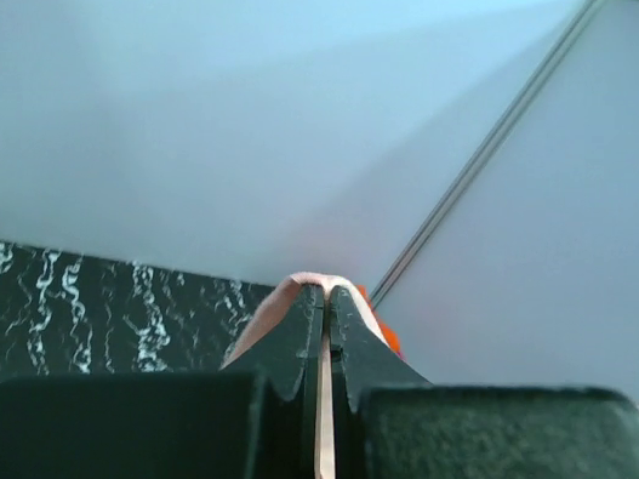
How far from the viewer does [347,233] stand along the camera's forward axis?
115.2cm

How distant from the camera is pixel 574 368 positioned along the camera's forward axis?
88.6 centimetres

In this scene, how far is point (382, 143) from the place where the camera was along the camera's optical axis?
101.9 centimetres

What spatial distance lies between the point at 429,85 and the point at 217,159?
462 millimetres

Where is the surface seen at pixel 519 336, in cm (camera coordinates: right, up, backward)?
(42.2, -20.4, -98.3)

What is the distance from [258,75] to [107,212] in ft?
1.23

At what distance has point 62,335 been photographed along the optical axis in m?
0.75

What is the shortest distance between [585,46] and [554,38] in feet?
0.22

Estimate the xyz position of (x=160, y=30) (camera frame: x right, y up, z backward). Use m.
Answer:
(-0.242, 0.318, -0.717)

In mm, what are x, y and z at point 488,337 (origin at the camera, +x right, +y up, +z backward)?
(374, -218, -1040)

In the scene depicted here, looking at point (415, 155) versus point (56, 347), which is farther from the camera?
point (415, 155)

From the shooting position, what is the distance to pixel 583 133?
3.187ft

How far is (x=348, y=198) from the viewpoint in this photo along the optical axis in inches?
42.57

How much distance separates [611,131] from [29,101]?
1.05 metres

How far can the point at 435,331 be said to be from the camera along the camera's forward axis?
1150 mm

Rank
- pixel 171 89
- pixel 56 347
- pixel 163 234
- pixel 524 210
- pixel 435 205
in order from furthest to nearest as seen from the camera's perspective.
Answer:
pixel 435 205 > pixel 524 210 > pixel 163 234 > pixel 171 89 > pixel 56 347

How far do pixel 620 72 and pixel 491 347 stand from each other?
636 mm

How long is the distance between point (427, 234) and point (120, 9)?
2.786 ft

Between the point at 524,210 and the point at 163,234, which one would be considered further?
the point at 524,210

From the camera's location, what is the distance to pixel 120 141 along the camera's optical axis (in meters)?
0.80

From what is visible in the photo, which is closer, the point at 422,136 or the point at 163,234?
the point at 163,234

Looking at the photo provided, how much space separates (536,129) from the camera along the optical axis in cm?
105.5

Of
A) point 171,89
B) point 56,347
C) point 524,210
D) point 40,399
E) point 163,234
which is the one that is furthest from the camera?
point 524,210
